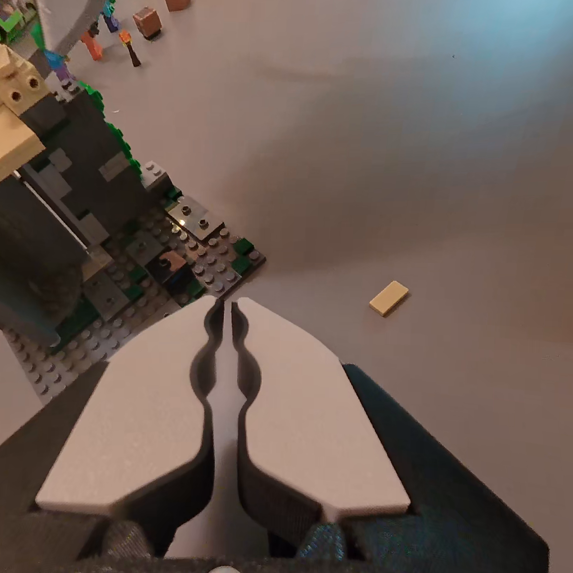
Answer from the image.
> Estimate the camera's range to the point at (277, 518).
Depth: 6.7 centimetres.
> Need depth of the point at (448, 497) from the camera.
Depth: 6.7 centimetres.
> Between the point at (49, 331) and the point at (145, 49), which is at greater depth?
the point at (145, 49)
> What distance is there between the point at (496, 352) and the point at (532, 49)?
It's about 18.9 centimetres.
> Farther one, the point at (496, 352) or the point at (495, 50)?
Looks like the point at (495, 50).
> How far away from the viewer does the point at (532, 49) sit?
25.3 centimetres or so.
